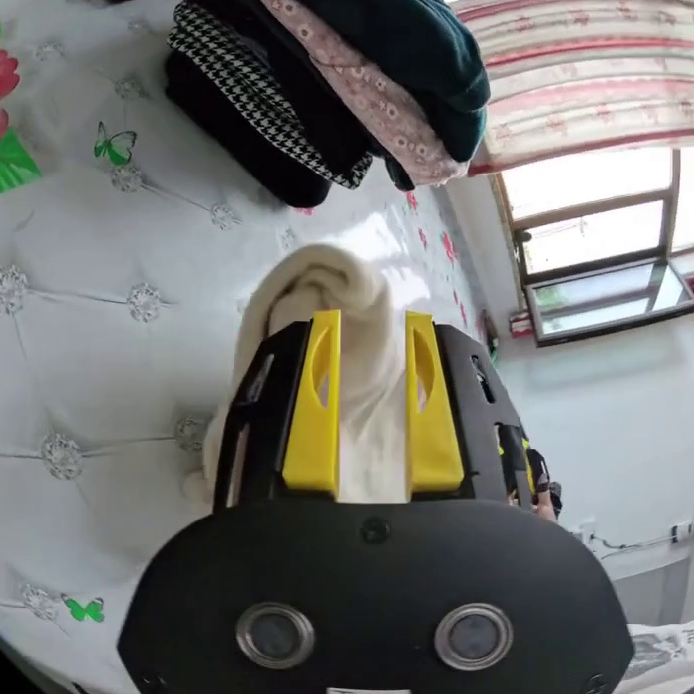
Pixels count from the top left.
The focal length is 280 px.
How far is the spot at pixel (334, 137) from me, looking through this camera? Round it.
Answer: I'd estimate 25 cm.
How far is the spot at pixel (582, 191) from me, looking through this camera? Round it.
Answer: I'd estimate 146 cm.
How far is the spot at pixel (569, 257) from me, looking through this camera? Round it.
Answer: I'd estimate 193 cm.
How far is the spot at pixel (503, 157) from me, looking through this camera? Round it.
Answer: I'd estimate 123 cm.
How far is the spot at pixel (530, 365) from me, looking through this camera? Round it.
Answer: I'd estimate 217 cm.
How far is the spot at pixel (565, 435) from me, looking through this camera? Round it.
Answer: I'd estimate 172 cm.
